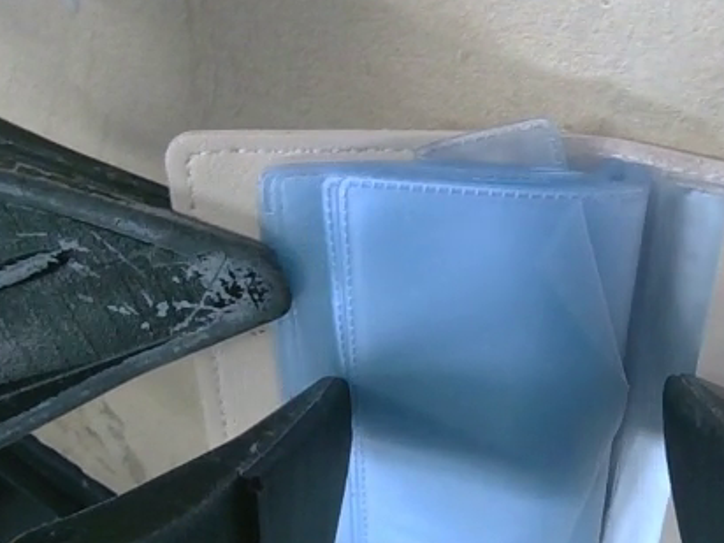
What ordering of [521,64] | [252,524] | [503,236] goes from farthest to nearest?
[521,64]
[503,236]
[252,524]

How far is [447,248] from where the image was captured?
12.8 cm

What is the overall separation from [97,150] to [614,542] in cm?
17.6

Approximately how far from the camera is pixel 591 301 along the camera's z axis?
12.6 centimetres

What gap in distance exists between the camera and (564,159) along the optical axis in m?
0.13

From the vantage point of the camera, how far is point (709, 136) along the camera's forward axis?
0.410 feet

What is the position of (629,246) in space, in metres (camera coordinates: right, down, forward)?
(0.045, -0.004, 0.124)

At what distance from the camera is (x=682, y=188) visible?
0.13 m

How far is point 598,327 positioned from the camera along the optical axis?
12.8 cm

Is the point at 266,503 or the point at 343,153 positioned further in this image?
the point at 343,153

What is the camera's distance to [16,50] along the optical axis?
0.24 m

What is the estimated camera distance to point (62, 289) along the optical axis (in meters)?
0.13

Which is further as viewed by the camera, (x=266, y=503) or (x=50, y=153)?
(x=50, y=153)

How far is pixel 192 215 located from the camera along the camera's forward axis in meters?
0.15

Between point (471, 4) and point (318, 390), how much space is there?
0.08 metres

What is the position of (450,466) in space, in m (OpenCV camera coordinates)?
(0.017, 0.038, 0.146)

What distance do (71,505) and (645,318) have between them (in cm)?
24.9

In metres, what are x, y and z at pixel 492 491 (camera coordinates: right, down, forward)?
(0.025, 0.043, 0.144)

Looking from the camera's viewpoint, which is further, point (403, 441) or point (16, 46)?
point (16, 46)

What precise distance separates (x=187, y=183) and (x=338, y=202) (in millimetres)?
31

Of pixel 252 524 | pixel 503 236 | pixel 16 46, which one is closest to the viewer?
pixel 252 524
